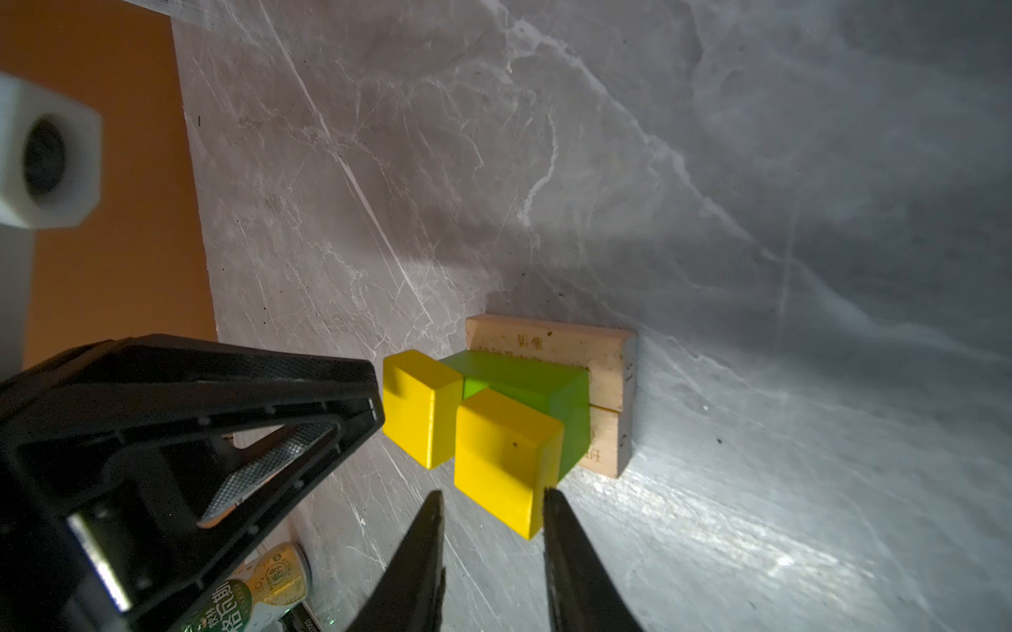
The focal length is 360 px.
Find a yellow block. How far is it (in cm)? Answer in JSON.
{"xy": [507, 437], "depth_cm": 10.0}
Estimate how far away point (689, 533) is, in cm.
12.9
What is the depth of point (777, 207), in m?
0.100
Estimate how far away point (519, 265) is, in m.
0.161
